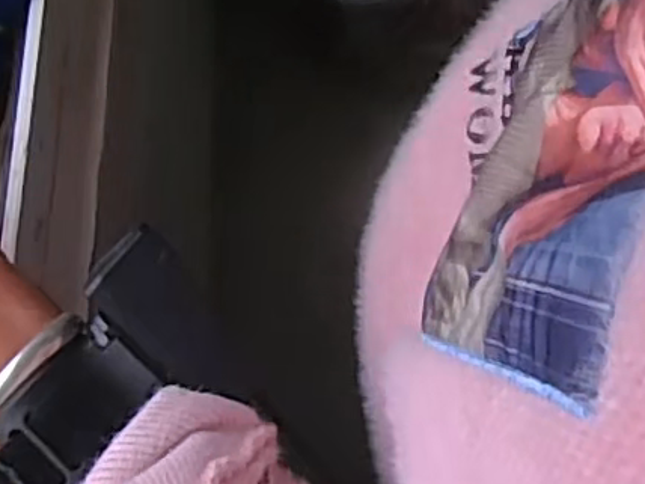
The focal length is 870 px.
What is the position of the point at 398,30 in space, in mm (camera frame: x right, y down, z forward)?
(100, -280, 1141)

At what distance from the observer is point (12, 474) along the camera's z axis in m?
0.26

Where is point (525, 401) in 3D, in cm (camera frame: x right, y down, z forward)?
(3.8, 2.9, 17.5)

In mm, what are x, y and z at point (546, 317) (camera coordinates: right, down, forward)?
(42, 14, 173)

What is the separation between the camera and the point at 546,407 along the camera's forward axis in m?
0.17

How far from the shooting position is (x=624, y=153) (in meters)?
0.20

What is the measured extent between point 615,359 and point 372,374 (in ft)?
0.71

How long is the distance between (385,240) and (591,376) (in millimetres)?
203

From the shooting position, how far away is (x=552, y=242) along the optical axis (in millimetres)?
178

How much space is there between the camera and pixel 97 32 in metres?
0.47

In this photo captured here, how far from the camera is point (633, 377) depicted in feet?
0.47

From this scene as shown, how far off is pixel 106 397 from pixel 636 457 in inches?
7.37

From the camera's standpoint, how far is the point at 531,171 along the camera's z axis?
22.0cm

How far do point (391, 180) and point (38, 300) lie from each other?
0.476 feet

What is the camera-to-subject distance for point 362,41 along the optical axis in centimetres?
116.3

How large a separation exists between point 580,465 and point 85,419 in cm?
17.4

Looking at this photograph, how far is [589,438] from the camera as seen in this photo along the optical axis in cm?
15.1
